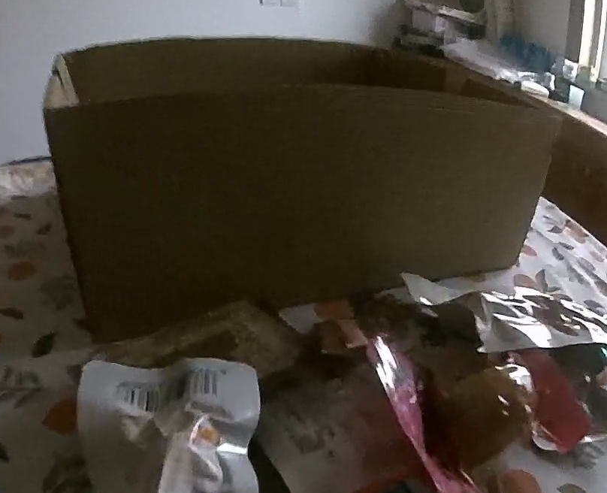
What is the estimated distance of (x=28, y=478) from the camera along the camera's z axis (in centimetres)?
14.3

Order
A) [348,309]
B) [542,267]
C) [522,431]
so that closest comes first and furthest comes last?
[522,431] → [348,309] → [542,267]

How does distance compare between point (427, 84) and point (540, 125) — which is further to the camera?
point (427, 84)

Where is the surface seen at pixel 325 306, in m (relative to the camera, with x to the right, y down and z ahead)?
(0.013, 0.034, 0.265)

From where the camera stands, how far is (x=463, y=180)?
0.866ft

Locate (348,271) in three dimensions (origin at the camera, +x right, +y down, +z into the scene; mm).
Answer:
(26, 14, 264)

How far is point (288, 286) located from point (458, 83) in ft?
0.805

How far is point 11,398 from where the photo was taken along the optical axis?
17.6 centimetres

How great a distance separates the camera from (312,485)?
0.146 metres

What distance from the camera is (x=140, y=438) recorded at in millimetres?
140

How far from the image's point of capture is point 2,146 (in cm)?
164.4

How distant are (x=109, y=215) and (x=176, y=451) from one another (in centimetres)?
10.3

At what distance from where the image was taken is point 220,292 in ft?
0.759

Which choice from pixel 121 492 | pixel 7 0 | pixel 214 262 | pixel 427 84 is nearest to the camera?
pixel 121 492

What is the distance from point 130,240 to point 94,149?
1.81 inches

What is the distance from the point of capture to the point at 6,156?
167.1 centimetres

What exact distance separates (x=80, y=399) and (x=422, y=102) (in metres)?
0.206

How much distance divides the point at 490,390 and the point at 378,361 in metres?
0.054

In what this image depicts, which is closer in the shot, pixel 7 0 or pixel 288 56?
pixel 288 56

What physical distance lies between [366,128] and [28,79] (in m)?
1.865

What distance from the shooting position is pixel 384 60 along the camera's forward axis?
1.461 ft

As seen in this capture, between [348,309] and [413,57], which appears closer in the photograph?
[348,309]

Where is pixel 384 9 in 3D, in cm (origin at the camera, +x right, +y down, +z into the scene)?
(45.6, -118.8, 207.1)
